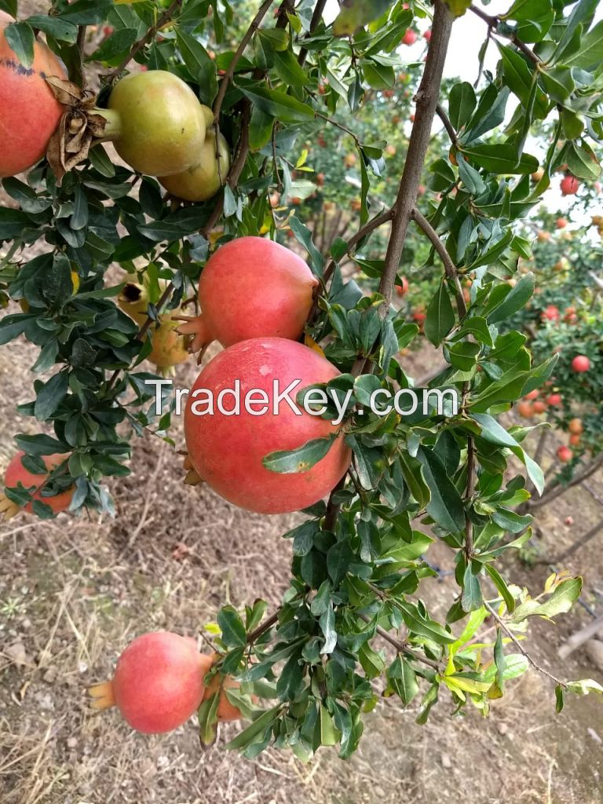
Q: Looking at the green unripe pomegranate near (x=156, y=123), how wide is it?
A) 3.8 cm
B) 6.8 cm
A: B
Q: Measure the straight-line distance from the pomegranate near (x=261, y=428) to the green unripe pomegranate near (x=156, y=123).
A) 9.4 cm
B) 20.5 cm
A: B
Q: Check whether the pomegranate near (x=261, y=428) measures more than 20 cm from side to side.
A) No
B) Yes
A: A
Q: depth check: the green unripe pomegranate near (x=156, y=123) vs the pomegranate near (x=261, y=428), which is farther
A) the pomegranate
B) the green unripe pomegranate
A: B
